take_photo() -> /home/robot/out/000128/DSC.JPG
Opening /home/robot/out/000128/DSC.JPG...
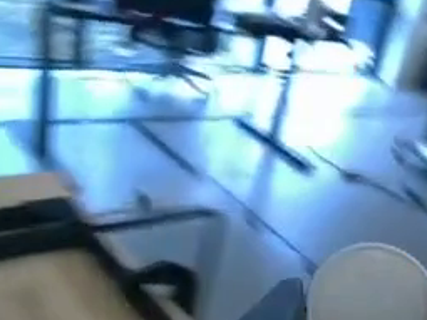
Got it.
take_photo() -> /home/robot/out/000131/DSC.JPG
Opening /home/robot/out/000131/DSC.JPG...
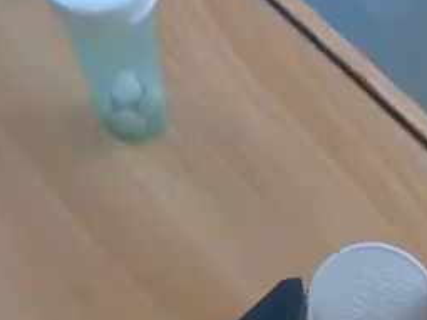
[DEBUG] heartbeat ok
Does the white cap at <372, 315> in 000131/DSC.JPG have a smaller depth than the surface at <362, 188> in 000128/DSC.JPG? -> yes
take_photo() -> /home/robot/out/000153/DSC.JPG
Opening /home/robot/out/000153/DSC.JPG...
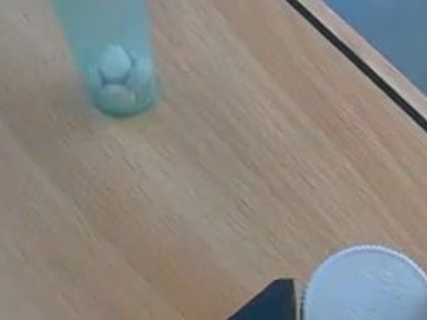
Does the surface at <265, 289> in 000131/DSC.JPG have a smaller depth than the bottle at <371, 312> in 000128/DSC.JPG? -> no
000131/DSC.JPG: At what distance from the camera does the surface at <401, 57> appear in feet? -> ~4.3 feet
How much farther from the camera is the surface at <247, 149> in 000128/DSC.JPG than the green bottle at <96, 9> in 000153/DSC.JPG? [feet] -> 10.8 feet
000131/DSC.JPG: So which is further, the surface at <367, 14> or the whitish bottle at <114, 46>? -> the surface at <367, 14>
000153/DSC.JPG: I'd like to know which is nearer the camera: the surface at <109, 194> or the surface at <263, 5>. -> the surface at <109, 194>
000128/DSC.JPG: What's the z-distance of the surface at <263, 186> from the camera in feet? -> ~9.9 feet
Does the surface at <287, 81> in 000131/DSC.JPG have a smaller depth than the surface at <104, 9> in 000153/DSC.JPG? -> no
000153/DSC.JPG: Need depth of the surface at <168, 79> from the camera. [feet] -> ~0.7 feet
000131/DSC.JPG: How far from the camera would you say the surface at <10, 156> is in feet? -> ~0.6 feet
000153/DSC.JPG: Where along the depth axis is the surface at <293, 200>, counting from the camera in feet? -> ~0.6 feet
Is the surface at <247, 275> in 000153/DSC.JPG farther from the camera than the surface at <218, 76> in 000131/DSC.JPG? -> no
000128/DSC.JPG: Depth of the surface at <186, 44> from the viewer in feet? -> ~13.4 feet
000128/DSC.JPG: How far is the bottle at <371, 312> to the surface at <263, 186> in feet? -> ~9.6 feet
